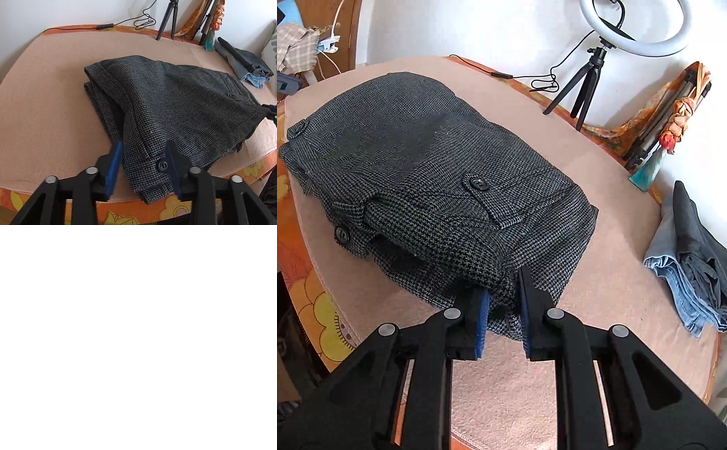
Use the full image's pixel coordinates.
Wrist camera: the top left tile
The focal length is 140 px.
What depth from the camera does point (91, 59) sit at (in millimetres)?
348

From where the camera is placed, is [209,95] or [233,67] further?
[233,67]

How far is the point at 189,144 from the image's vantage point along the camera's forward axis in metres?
0.196

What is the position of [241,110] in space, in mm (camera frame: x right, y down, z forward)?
(219, -3, 245)

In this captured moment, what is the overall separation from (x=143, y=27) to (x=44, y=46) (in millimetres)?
425

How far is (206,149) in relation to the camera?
0.194 m

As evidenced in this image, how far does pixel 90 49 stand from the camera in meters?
0.377

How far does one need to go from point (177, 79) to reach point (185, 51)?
0.263 m

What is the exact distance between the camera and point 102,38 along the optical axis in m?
0.427

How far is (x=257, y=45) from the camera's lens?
1.956ft

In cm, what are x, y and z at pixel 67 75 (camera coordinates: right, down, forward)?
(-17.1, -8.7, 30.0)

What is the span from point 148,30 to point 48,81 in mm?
469

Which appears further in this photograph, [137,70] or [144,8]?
[144,8]

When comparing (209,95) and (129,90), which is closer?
(129,90)

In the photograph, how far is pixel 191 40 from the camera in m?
0.574

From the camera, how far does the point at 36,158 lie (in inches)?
7.10

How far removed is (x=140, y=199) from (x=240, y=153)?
25.0cm

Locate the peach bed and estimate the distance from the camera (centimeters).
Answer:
[39,97], 25.0 centimeters
